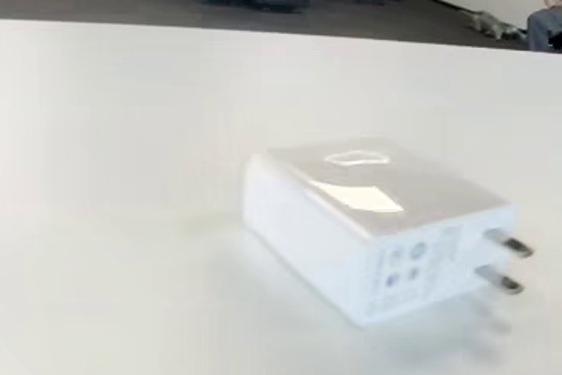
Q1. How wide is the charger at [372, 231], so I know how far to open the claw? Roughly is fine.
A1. about 8 cm

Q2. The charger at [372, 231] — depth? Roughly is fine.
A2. about 16 cm

